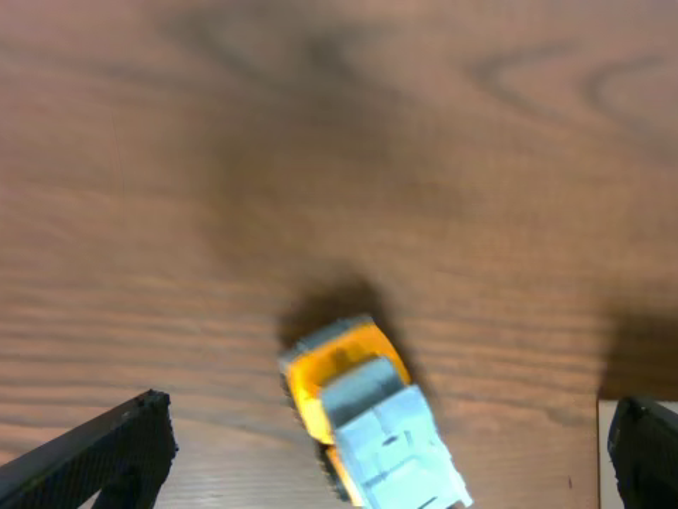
> quick check: the surface at x=108, y=279 or the surface at x=466, y=123 closer to cam? Reply in plain English.
When the surface at x=108, y=279 and the surface at x=466, y=123 are compared by distance to the camera, the closer is the surface at x=108, y=279.
> Tell me how far it is between the surface at x=591, y=57 and the surface at x=16, y=228. In m, please. Reply in plain English.
The surface at x=591, y=57 and the surface at x=16, y=228 are 0.410 m apart.
> I want to know how far the surface at x=88, y=103 is from the camera. In m, please. Reply in plain English.
The camera sees the surface at x=88, y=103 at a depth of 0.284 m.
> Depth reading at the surface at x=591, y=57? In m, please. Reply in plain English.
The depth of the surface at x=591, y=57 is 0.346 m.
> is the surface at x=493, y=272 further away than 0.2 m from cam
Write 1 for yes and 0 for no.
1
> What is the depth value of the surface at x=291, y=229? In m, please. Reply in plain English.
From the viewpoint of this photo, the surface at x=291, y=229 is 0.288 m away.
> Please give distance of the surface at x=466, y=123 from the surface at x=291, y=229. In m, please. Reply in plain English.
The straight-line distance between the surface at x=466, y=123 and the surface at x=291, y=229 is 0.146 m.
> Depth to the surface at x=16, y=228, please. In m, please. Reply in plain English.
The surface at x=16, y=228 sits 0.267 m from the camera.
